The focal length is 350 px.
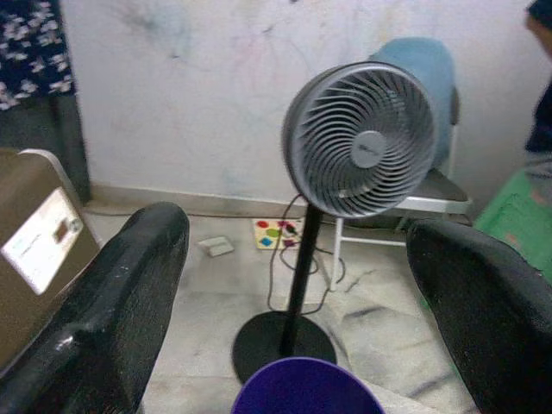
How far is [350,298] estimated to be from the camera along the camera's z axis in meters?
1.199

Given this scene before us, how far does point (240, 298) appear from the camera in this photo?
1118mm

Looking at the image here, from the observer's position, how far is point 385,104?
564 mm

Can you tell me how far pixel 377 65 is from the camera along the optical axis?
53.3 cm

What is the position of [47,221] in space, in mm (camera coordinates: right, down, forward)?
(-206, 12, 312)

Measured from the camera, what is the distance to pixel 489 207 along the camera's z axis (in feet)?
3.339

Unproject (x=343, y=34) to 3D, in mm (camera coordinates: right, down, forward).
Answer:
(222, -596, 1203)

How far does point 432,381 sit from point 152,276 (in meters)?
1.124

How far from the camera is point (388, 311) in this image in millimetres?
1175

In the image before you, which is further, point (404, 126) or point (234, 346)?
point (234, 346)

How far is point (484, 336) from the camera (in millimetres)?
70

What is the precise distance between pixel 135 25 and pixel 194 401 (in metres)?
1.131

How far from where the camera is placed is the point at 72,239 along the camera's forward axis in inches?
13.48

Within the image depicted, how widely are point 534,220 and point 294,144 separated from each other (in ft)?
2.344

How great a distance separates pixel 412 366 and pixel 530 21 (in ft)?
2.981

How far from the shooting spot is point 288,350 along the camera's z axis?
37.09 inches

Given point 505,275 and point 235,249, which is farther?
point 235,249

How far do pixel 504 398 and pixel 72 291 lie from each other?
0.263 ft

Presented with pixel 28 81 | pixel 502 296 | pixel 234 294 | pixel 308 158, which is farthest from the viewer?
pixel 234 294

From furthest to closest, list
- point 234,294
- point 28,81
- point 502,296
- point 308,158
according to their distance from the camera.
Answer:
1. point 234,294
2. point 28,81
3. point 308,158
4. point 502,296

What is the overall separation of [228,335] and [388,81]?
2.573ft

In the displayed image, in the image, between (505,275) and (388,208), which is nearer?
(505,275)

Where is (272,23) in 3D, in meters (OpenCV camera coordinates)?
(-0.023, -0.615, 1.172)
